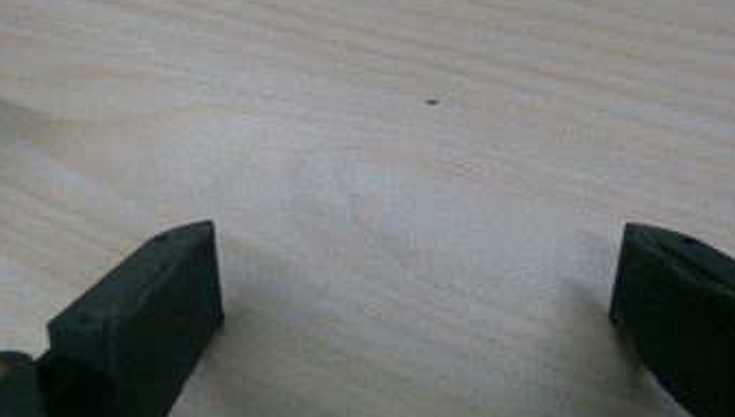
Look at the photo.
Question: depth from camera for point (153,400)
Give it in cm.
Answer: 6.7 centimeters

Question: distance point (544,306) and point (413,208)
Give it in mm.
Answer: 37 millimeters

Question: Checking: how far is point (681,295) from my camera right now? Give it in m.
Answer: 0.071 meters

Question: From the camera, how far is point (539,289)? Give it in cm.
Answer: 10.4 centimeters

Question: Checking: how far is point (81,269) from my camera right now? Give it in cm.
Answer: 10.7 centimeters

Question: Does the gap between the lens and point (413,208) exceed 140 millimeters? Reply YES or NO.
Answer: NO

